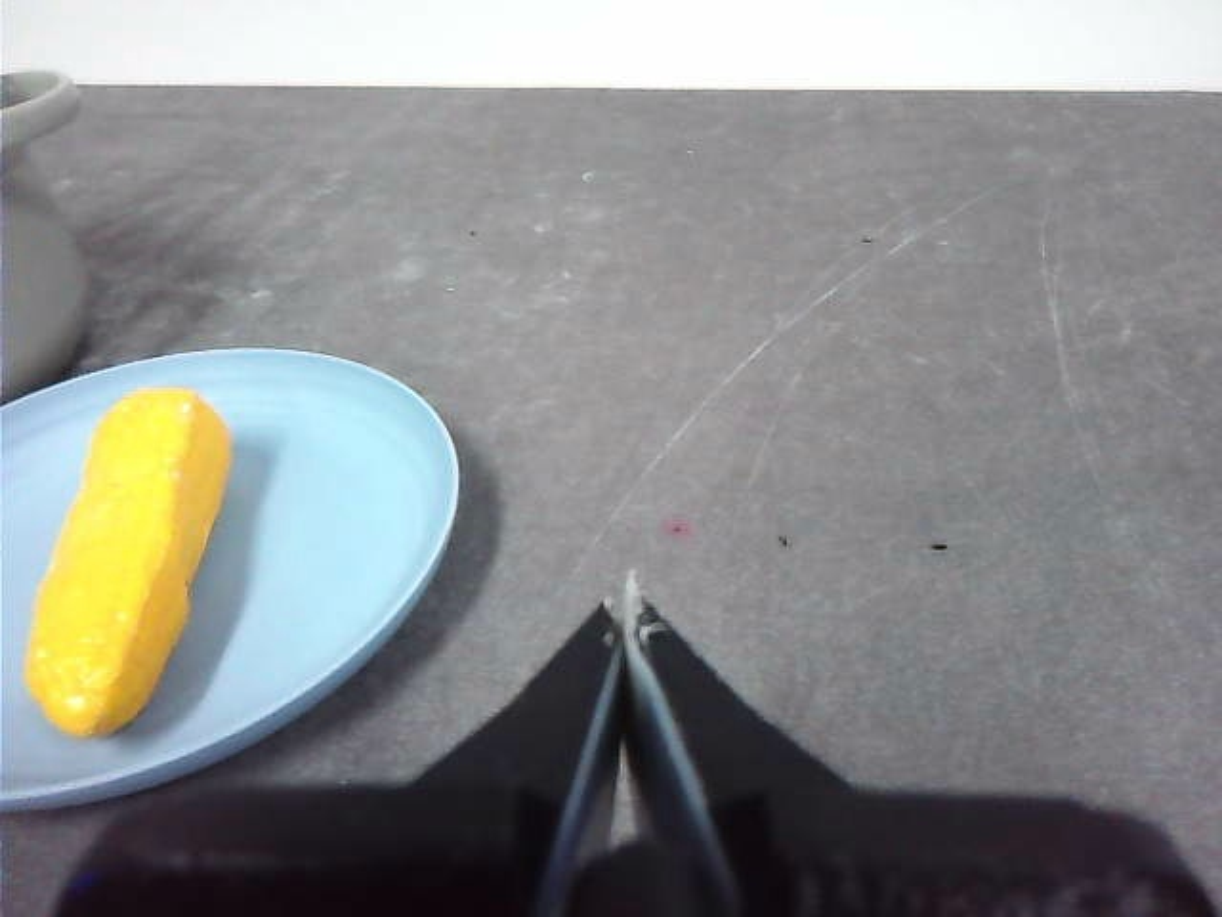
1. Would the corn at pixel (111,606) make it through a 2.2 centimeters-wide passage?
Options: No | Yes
No
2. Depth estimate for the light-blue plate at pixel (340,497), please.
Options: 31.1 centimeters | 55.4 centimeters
31.1 centimeters
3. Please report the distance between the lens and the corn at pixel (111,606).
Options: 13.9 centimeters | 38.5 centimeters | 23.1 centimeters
23.1 centimeters
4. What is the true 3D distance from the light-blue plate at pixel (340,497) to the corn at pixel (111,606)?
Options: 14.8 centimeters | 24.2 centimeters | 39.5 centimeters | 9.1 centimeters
9.1 centimeters
